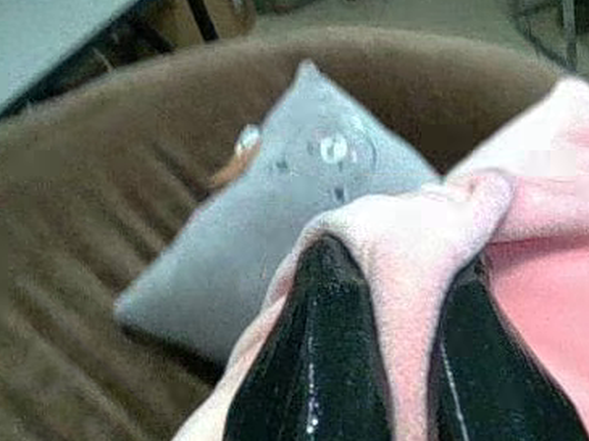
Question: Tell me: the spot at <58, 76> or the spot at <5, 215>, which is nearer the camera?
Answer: spot at <5, 215>

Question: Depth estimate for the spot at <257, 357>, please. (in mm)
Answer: 72

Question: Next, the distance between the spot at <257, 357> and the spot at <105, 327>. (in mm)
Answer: 516

